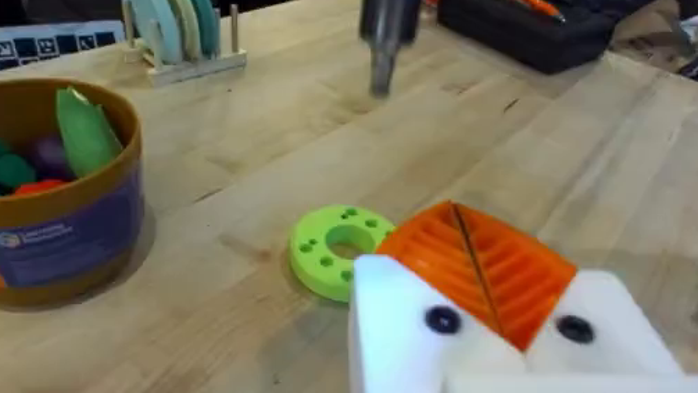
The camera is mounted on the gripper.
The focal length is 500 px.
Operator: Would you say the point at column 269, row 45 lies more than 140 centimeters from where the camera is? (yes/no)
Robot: no
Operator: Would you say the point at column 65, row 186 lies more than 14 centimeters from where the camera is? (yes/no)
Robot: yes
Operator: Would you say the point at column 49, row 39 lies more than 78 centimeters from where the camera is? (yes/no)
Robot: yes
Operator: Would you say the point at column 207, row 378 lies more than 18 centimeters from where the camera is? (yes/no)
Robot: yes
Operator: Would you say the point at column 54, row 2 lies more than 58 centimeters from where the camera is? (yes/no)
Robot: yes
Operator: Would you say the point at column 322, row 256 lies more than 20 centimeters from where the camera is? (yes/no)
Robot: yes
